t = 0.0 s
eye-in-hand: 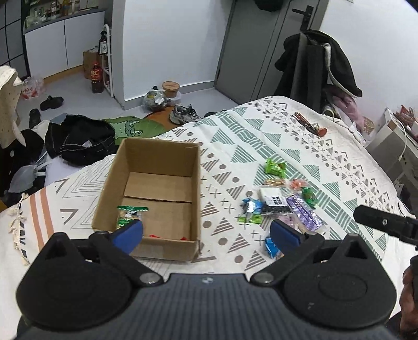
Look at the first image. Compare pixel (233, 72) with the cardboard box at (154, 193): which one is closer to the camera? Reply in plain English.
the cardboard box at (154, 193)
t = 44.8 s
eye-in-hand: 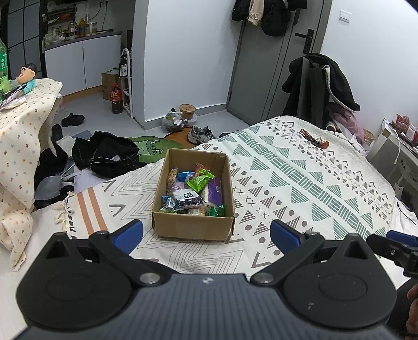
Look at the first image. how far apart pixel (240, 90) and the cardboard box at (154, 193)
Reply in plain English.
About 147.8 cm apart.
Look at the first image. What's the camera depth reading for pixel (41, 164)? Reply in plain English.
It's roughly 72.1 cm from the lens.
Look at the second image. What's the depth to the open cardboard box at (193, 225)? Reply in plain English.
That's 35.5 cm.
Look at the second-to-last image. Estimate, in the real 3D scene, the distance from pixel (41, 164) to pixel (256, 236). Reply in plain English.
It comes to 102.3 cm.
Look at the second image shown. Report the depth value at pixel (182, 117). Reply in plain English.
It's roughly 150.7 cm from the lens.
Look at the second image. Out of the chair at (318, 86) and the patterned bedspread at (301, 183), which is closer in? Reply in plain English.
the patterned bedspread
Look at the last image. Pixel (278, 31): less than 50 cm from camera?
no
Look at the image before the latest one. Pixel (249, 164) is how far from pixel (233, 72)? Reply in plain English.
137.2 cm or so.
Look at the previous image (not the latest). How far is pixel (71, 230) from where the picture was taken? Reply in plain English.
29.4 cm.
